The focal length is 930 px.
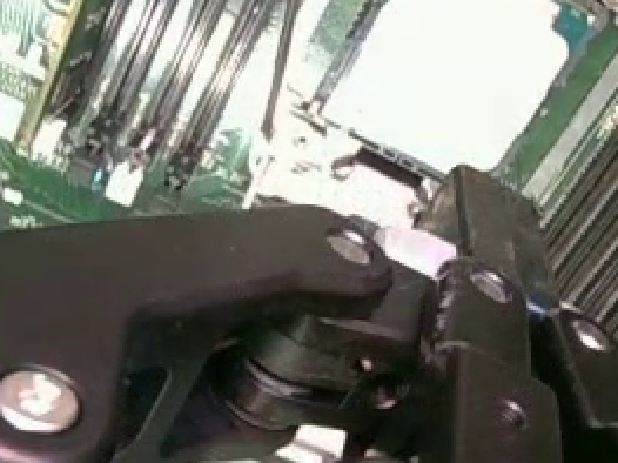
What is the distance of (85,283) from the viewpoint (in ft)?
0.281

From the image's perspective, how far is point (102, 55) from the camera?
234 mm

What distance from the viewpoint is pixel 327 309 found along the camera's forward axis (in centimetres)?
10.7

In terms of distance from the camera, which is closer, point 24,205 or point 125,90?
point 125,90

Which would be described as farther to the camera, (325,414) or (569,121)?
(569,121)

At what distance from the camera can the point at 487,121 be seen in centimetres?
22.7

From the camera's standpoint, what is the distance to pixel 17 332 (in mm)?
76

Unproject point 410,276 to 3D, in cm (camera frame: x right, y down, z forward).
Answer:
(1.4, 0.6, 12.6)

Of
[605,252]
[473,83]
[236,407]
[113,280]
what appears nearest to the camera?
[113,280]

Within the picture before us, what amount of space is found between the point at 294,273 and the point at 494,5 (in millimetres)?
132

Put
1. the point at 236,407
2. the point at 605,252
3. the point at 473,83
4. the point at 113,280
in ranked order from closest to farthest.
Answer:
1. the point at 113,280
2. the point at 236,407
3. the point at 473,83
4. the point at 605,252

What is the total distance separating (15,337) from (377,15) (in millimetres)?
159

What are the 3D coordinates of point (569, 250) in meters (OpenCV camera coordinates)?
(0.071, 0.005, 0.249)

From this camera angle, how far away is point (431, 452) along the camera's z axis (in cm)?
8.3

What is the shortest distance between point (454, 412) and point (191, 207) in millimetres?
177

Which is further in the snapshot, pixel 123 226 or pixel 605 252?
pixel 605 252

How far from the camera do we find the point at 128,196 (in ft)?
0.776

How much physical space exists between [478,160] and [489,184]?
0.072 metres

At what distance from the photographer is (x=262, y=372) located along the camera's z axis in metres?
0.109

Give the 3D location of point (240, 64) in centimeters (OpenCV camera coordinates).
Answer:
(-1.6, -4.1, 23.4)

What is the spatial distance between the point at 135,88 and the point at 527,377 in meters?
0.163

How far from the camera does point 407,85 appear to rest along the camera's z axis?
0.225 meters
